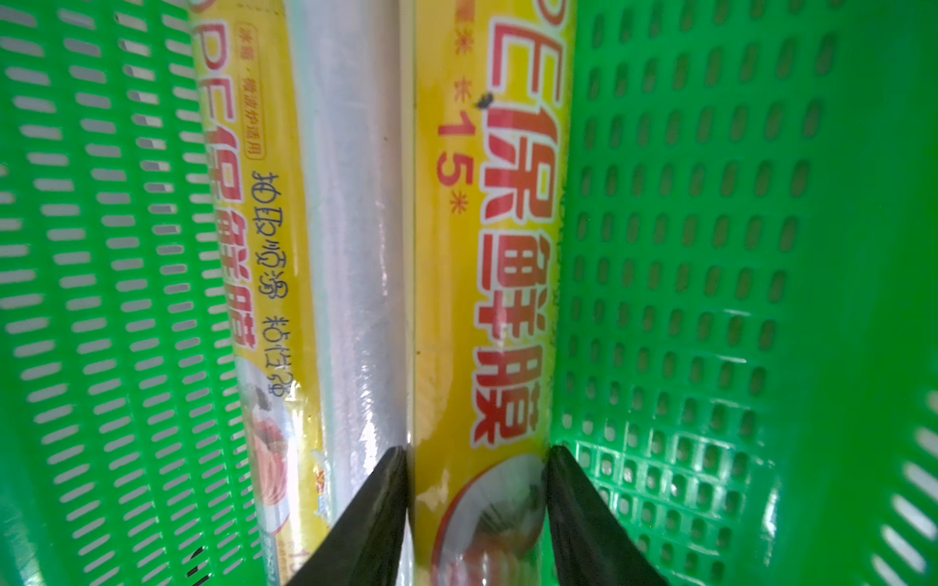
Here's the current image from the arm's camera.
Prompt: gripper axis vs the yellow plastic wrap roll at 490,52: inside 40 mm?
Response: no

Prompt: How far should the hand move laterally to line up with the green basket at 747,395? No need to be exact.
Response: 0.07 m to the right

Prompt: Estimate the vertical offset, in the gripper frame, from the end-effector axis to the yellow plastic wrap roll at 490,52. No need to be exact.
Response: 0.10 m up

